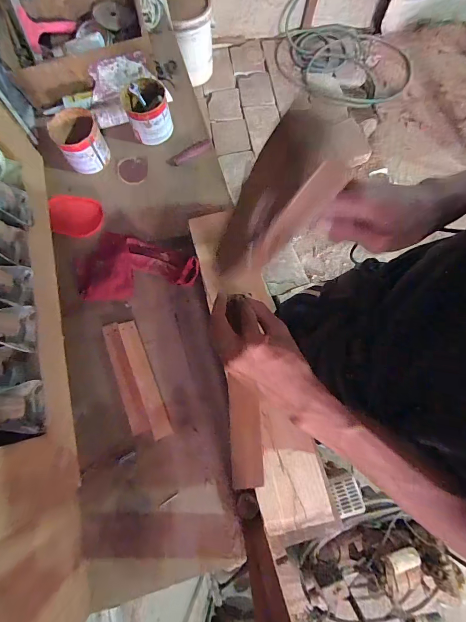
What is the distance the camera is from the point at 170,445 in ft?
2.06

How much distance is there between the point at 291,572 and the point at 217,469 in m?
1.00

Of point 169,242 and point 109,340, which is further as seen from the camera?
point 169,242

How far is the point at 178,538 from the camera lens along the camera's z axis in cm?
59.5

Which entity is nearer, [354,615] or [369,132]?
[354,615]

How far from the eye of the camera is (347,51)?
1.91 metres

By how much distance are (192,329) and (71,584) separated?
0.45m

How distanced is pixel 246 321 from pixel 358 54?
94.74 inches

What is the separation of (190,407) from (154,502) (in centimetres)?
17.3

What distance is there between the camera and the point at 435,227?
30.8 cm

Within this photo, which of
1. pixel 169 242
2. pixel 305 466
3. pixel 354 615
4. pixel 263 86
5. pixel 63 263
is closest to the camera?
pixel 305 466

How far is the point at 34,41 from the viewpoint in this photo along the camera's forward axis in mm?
714

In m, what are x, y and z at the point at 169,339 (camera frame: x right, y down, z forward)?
(-0.135, 0.054, 0.672)

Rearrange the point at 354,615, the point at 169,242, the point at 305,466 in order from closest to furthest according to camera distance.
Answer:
the point at 305,466 < the point at 169,242 < the point at 354,615

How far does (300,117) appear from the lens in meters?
1.75

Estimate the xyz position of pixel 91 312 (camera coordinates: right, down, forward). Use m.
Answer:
(-0.300, -0.001, 0.659)

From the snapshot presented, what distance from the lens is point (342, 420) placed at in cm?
34.2

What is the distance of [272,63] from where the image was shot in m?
1.81

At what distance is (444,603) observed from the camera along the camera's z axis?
1317mm

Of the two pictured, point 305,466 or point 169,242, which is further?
point 169,242

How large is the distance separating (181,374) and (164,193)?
42.7cm

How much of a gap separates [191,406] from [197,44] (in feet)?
6.08

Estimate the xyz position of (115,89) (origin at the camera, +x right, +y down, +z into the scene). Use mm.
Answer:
(-300, -565, 737)
